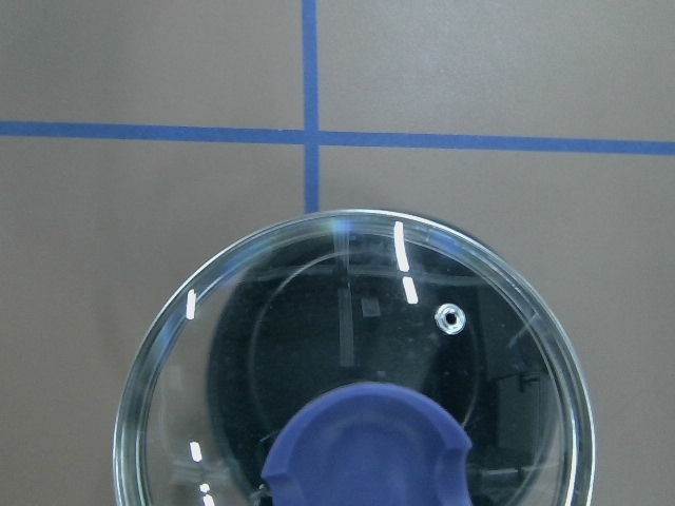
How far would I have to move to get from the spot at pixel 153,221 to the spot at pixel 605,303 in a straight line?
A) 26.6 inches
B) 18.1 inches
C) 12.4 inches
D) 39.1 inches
C
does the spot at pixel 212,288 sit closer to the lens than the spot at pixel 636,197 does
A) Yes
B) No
A
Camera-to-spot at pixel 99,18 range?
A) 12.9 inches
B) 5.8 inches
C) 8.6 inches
A
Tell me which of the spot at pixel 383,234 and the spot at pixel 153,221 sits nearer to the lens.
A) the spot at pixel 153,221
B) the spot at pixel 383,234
B
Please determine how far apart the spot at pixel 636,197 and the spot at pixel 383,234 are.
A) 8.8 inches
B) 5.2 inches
A
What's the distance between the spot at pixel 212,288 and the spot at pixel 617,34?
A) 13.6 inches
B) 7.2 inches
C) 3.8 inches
A
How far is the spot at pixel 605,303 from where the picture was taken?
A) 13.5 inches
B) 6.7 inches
A
